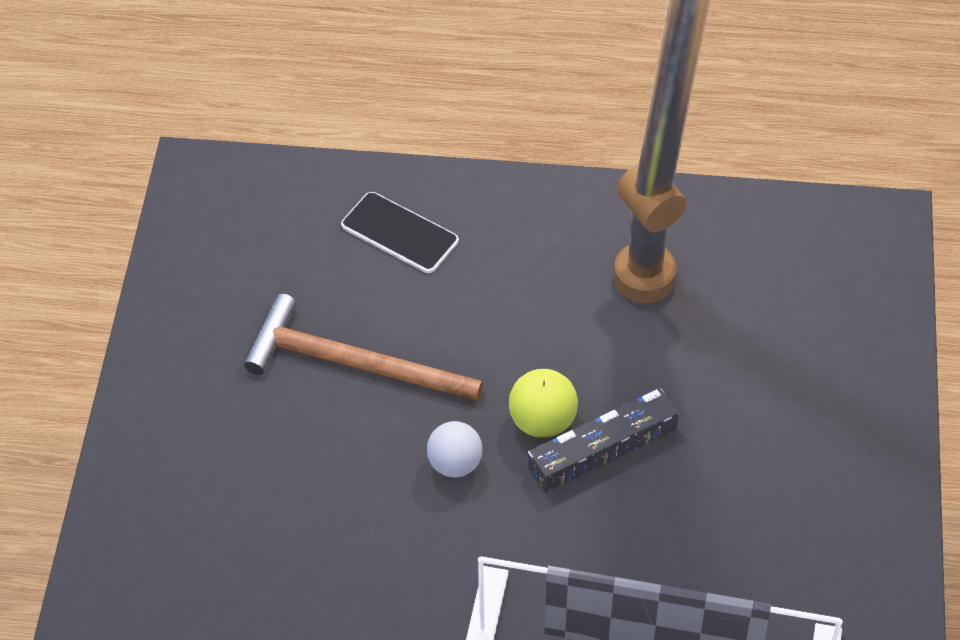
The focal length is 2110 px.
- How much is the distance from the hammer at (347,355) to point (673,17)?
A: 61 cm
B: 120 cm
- A: 61 cm
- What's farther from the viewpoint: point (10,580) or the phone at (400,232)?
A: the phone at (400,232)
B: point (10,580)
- B: point (10,580)
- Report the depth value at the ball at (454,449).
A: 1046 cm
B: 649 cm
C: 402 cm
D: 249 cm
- D: 249 cm
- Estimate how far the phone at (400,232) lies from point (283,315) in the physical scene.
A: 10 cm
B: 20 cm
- B: 20 cm
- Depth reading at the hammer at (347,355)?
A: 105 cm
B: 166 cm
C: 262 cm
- C: 262 cm
